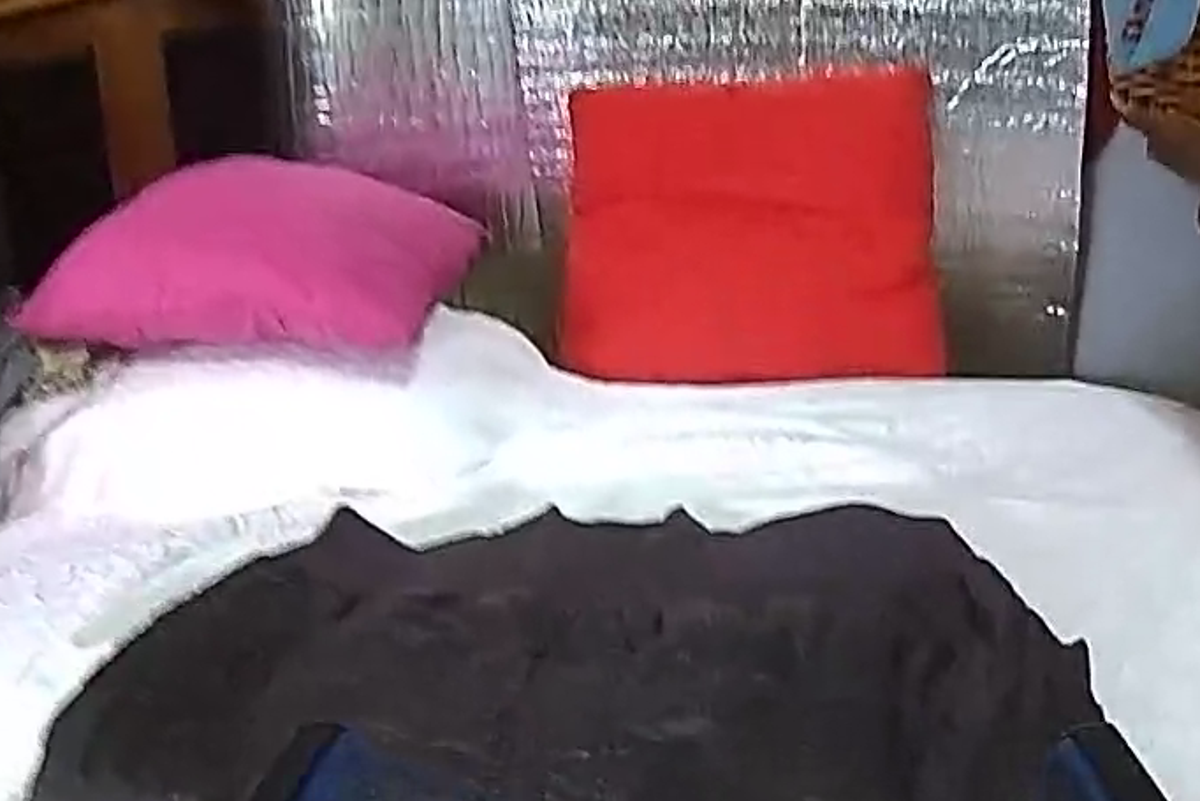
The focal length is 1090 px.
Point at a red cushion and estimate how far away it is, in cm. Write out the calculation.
Pixel: (750, 226)
Opposite edges: (571, 231), (931, 222)
Size in the image = √((931 - 571)² + (231 - 222)²) = 360 px
Real size ≈ 38.6 cm
Distance = focal length × real size / size in the image = 1090 × 38.6 / 360 = 116.9 cm
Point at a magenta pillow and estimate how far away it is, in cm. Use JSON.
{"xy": [233, 250], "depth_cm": 87.1}
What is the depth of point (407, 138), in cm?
126.2
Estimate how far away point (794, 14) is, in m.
1.159
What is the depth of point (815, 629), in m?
0.542
